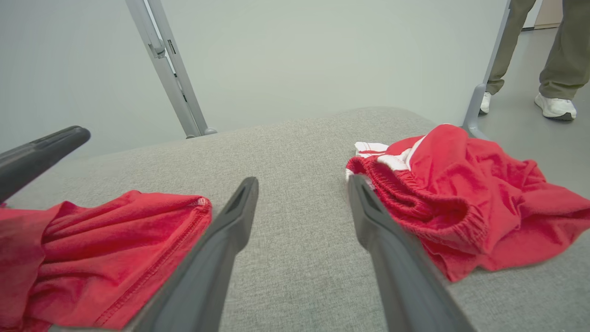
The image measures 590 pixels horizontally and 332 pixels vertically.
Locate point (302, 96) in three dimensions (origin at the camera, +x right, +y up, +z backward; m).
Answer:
(0.022, 0.211, -0.707)

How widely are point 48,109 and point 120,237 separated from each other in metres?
0.71

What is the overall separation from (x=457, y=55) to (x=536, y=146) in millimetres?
513

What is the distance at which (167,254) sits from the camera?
183mm

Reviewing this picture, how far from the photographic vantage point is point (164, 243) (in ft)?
0.61

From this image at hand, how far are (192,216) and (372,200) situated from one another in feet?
0.57

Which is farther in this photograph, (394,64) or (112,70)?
(394,64)

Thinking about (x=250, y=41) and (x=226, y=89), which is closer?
(x=250, y=41)

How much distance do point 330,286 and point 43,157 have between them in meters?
0.21

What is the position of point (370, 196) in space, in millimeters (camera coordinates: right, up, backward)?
(30, -13, -92)

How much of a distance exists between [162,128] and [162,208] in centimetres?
57.5

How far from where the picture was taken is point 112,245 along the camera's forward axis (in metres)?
0.20

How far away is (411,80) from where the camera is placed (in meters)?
0.73

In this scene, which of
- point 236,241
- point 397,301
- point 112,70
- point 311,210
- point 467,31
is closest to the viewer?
point 397,301

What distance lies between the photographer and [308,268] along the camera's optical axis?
0.585 feet

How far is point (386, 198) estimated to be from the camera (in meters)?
0.20

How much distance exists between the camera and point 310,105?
2.391ft

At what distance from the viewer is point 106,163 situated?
362 millimetres

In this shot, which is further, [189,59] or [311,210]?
[189,59]

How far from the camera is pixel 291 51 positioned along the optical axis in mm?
631

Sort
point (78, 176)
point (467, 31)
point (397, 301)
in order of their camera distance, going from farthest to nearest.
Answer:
1. point (467, 31)
2. point (78, 176)
3. point (397, 301)

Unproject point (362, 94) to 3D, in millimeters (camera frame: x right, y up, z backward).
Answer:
(217, 224, -732)

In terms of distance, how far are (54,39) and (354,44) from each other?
770mm
